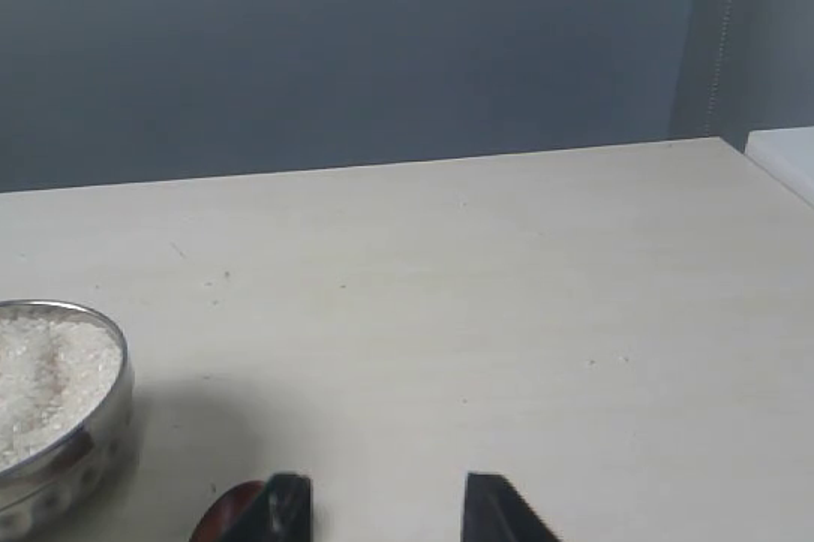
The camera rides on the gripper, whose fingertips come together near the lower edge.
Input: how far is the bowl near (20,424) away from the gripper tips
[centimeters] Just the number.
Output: 25.7
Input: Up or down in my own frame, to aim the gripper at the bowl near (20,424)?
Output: down
